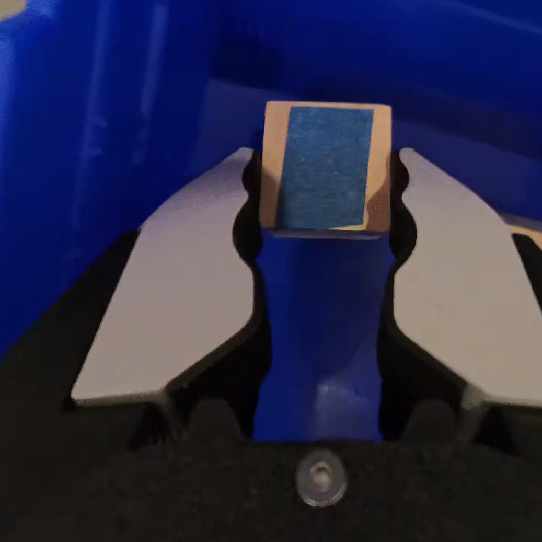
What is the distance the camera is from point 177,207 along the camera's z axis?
0.102m

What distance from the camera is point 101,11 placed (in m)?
0.081

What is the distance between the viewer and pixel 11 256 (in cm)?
8.4

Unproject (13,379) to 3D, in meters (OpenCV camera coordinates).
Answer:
(-0.037, 0.014, 0.074)

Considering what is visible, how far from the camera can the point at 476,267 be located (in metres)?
0.080

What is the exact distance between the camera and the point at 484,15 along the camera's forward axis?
79 millimetres

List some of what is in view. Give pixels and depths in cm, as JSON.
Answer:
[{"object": "wooden cube", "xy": [327, 166], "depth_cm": 11.4}]

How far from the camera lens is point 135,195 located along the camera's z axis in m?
0.125

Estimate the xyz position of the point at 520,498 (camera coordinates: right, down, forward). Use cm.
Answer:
(2.9, 2.5, 5.0)

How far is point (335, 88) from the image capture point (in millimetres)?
152

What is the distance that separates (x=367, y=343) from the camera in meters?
0.191
